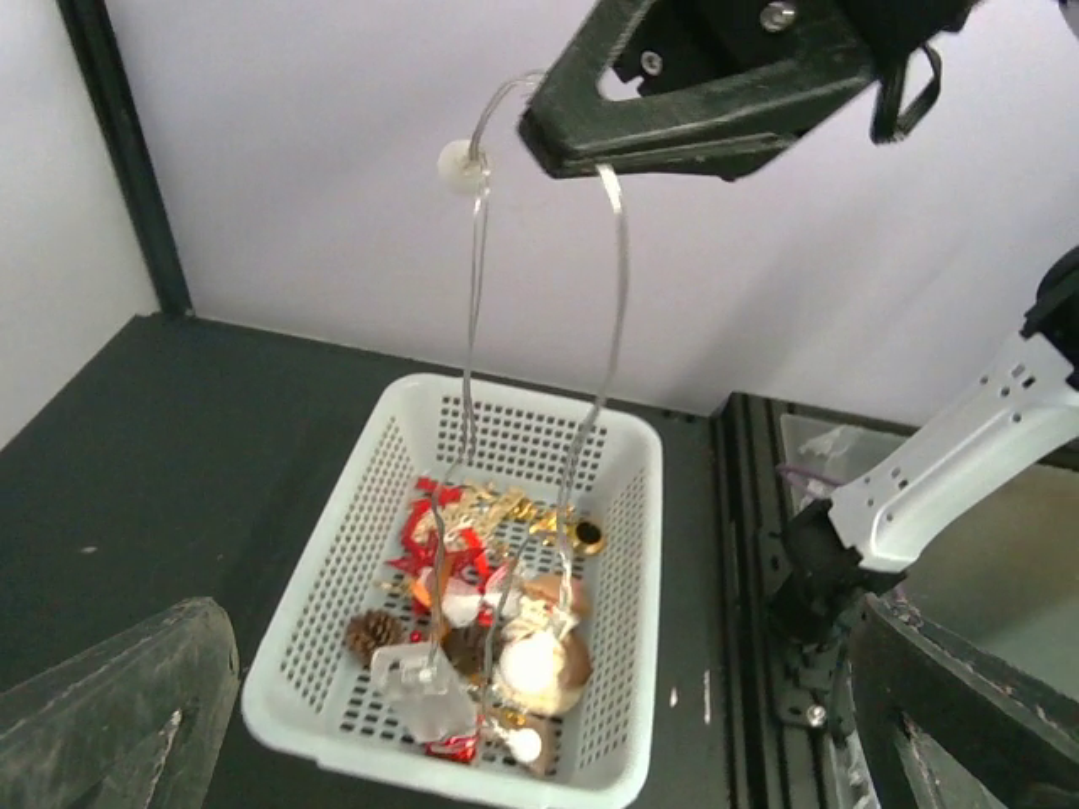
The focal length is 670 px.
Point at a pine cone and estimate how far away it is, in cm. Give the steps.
Position in the image: (373, 631)
Opposite edges: (351, 648), (393, 617)
Span in pixels = √((393 − 351)² + (648 − 617)²) = 52 px
Physical span ≈ 3.9 cm
Depth = focal length × physical span ÷ span in pixels = 670 × 3.9 ÷ 52 = 50.2 cm
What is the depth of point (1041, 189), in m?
0.627
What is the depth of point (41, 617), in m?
0.533
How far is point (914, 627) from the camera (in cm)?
8.1
